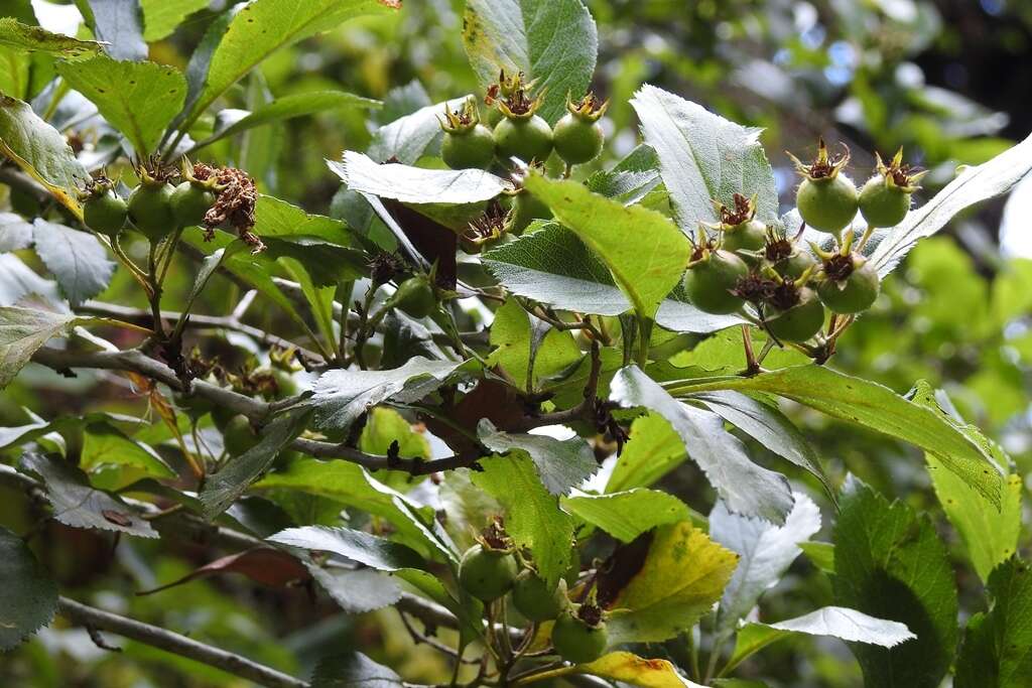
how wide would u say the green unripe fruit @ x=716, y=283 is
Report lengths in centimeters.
Approximately 1.3 cm.
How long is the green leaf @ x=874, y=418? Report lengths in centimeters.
6.7 cm.
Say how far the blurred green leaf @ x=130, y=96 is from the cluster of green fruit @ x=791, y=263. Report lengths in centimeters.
~17.3 cm
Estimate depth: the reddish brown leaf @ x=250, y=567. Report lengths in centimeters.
About 46.4 cm from the camera.
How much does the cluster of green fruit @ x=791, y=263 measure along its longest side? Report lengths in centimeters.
5.4 cm end to end.
